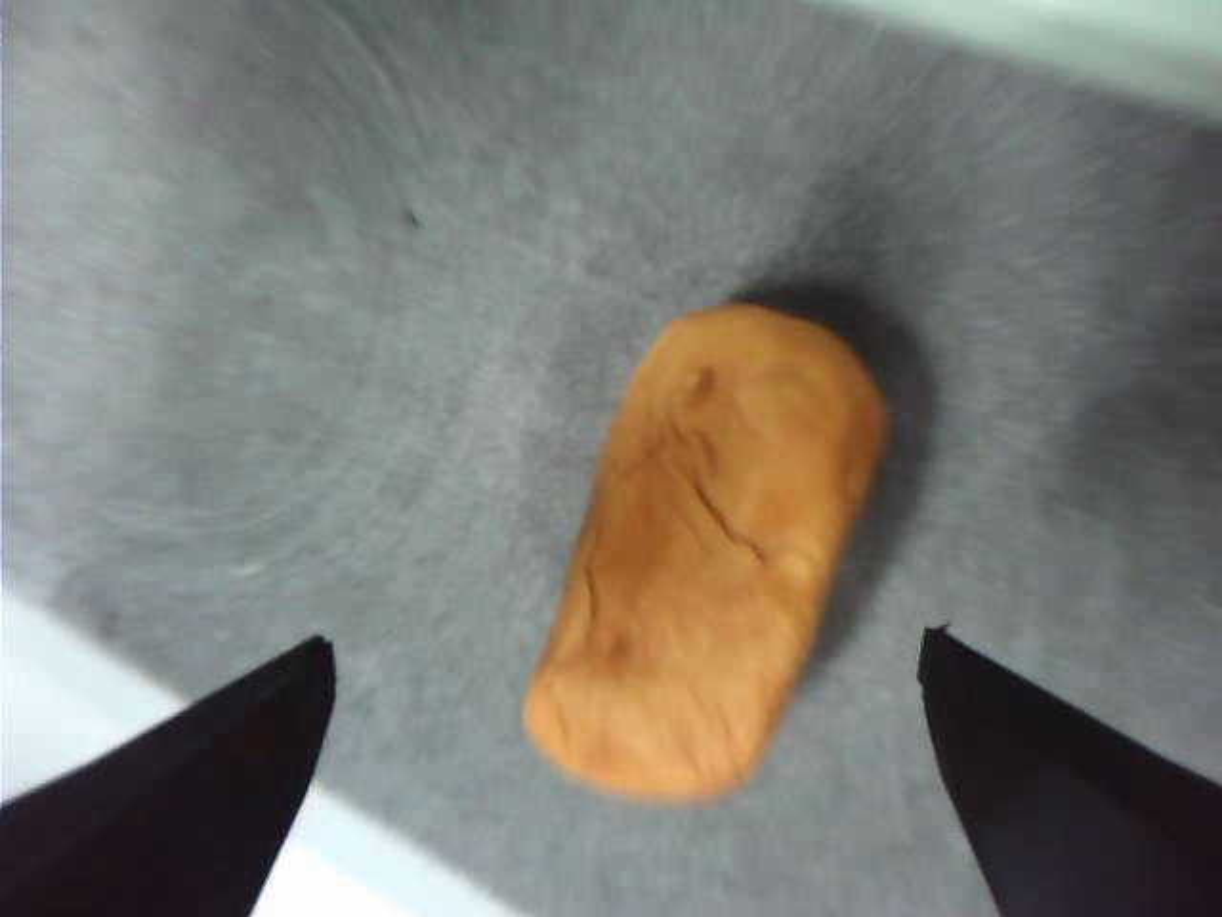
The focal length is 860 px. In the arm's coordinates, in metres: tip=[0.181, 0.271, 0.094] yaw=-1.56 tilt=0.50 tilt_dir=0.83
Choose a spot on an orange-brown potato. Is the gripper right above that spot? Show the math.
Orange-brown potato: at (749, 428)
Where the gripper would land: (675, 633)
Gap right in the picture ≈ 0.011 m
Gap up in the picture ≈ 0.034 m
Picture right, in the arm's axes = (cos(yaw), sin(yaw)) = (cos(-1.56), sin(-1.56)) = (0.011, -1.000)
Picture up, in the arm's axes = (-sin(yaw), cos(yaw)) = (1.000, 0.011)
Move = gap right × picture right + gap up × picture up = 0.011 × (0.011, -1.000) + 0.034 × (1.000, 0.011) = (0.034, -0.011) m
Target = tip + move = (0.181, 0.271) + (0.034, -0.011) = (0.215, 0.260) m
Length of the move = √(0.034² + (-0.011)²) = 0.036 m
Lined up (within 0.02 m)? 0.036 ≥ 0.02, so no
